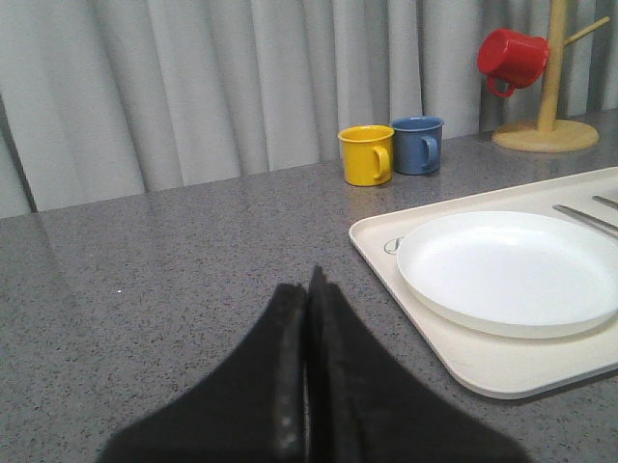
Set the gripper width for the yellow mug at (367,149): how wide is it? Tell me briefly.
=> About 0.069 m.
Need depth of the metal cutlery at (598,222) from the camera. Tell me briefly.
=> About 0.504 m.
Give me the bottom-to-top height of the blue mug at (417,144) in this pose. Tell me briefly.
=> It's 0.070 m tall.
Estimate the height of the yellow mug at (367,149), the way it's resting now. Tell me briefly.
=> Its top is 0.069 m up.
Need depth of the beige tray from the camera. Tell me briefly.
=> Roughly 0.330 m.
